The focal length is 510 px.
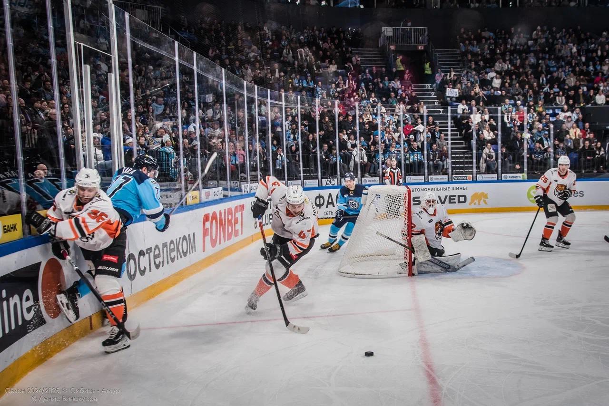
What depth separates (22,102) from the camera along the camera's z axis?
11.8 ft

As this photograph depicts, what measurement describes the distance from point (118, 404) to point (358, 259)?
4.10m

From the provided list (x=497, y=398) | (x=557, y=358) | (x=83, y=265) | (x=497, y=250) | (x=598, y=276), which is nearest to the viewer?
(x=497, y=398)

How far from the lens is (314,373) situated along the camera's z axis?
3195mm

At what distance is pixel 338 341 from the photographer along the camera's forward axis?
3787 millimetres

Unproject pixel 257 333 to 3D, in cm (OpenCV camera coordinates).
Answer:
(-37, 103, 402)

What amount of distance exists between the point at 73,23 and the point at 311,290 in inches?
133

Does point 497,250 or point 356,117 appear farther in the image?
point 356,117

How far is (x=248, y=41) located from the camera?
15672mm

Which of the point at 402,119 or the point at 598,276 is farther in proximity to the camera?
the point at 402,119

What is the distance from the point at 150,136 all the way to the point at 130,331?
8.32 feet

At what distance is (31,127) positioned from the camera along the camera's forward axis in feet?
12.1

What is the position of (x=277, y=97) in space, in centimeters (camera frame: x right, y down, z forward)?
(-53, -205, 991)

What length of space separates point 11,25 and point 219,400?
9.36 ft

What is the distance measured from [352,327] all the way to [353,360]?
0.72 meters

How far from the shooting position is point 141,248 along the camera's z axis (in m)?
4.91

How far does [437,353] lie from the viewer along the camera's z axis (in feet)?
11.4

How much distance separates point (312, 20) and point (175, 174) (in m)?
14.6

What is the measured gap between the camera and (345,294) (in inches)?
207

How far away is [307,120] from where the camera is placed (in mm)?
10742

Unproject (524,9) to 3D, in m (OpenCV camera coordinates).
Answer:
(8.80, -7.73, 20.41)

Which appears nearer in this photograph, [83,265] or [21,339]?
[21,339]

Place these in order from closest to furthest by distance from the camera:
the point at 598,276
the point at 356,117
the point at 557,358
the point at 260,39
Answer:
the point at 557,358, the point at 598,276, the point at 356,117, the point at 260,39
